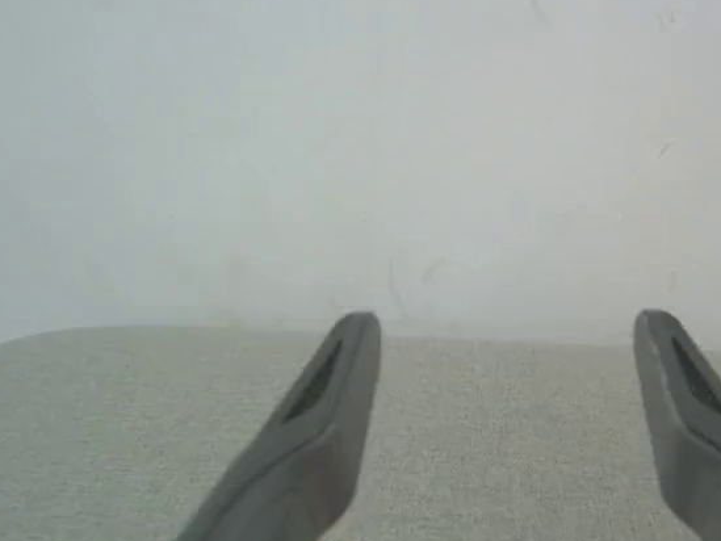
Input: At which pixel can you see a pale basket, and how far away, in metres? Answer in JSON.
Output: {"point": null, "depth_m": null}
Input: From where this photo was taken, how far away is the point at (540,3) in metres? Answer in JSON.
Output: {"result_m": 0.478}
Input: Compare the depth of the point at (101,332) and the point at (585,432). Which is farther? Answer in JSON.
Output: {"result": "point at (101,332)"}
